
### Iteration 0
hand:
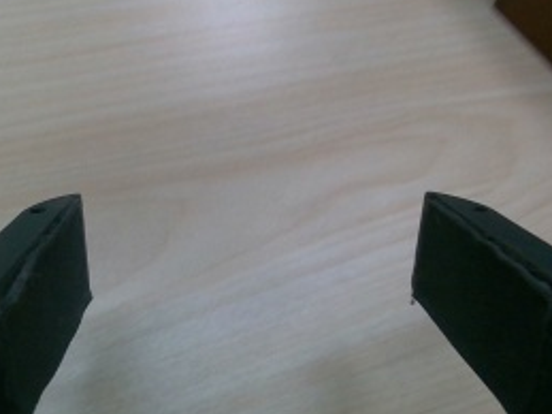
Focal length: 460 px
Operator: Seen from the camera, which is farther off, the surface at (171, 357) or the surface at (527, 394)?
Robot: The surface at (171, 357)

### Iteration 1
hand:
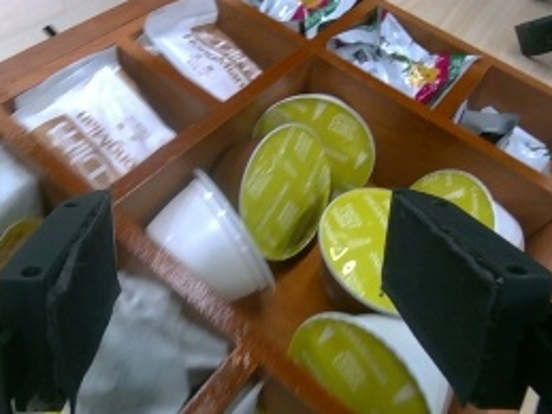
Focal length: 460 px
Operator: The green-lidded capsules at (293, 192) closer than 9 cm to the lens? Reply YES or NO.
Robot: NO
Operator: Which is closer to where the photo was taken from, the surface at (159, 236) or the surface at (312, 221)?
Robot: The surface at (159, 236)
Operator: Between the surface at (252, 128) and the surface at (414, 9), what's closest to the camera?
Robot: The surface at (252, 128)

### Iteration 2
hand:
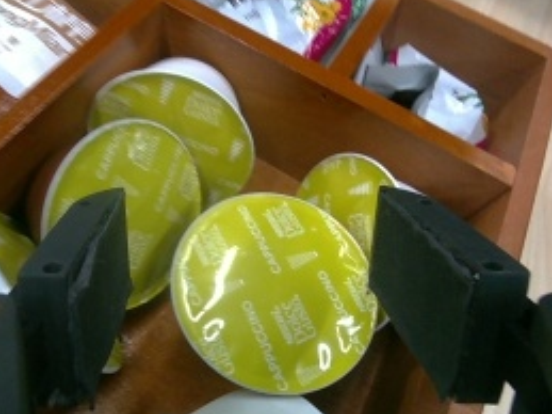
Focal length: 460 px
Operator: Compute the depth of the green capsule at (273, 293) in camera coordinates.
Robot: Approx. 11.8 cm
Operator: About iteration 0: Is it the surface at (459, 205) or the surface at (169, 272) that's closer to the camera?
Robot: The surface at (459, 205)
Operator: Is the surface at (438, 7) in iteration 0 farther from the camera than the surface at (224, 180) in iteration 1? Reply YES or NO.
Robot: YES
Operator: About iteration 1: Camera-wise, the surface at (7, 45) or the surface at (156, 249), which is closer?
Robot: The surface at (156, 249)
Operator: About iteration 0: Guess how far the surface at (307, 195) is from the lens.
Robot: Approx. 15.4 cm
